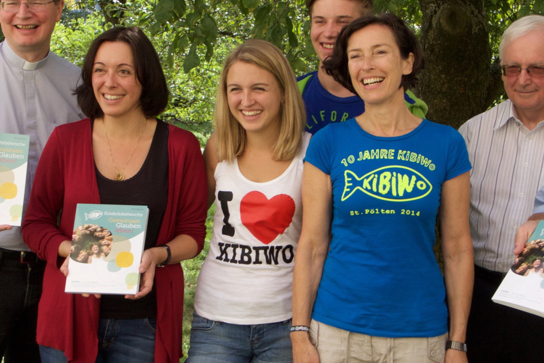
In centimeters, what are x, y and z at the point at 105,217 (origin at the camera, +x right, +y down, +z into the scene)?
(-57, 13, 292)

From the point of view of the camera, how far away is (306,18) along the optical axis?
6.59 m

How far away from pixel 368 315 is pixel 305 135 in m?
0.79

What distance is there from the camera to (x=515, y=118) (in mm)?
3309

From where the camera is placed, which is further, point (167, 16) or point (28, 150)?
point (167, 16)

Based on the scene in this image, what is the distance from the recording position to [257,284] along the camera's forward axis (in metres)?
3.05

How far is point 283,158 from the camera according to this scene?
312 centimetres

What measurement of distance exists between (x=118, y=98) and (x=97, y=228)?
49 cm

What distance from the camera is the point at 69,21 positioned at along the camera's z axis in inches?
470

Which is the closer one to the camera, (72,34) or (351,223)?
(351,223)

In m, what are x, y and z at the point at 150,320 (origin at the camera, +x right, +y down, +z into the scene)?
(-0.44, 0.51, 3.09)

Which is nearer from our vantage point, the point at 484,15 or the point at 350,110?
the point at 350,110

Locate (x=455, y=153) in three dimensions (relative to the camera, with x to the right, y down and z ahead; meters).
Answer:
(0.65, -0.10, 2.94)

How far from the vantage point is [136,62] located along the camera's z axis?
3.11 meters

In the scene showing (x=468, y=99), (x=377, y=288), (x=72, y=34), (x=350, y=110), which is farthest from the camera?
(x=72, y=34)

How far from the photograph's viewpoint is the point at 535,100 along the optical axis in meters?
3.18

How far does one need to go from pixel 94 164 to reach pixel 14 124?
48cm

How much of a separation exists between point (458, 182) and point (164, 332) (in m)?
1.19

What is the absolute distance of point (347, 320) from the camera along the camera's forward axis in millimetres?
2880

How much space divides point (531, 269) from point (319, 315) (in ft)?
2.50

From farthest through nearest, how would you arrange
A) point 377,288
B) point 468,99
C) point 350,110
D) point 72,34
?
point 72,34 > point 468,99 > point 350,110 > point 377,288

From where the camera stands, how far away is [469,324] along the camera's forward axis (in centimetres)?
328

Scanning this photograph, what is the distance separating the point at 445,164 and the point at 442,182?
0.06 m
